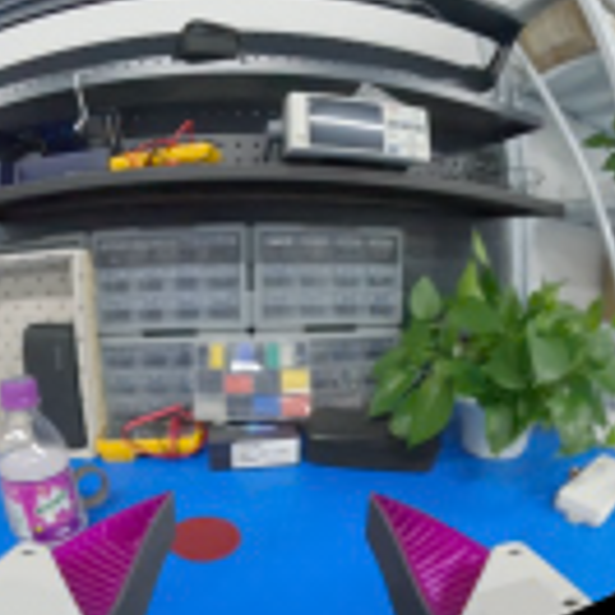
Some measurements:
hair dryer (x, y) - no hair dryer in this image
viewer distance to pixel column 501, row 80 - 87.4 centimeters
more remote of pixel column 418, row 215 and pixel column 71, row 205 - pixel column 418, row 215
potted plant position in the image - column 501, row 358
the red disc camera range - 40.3 centimeters
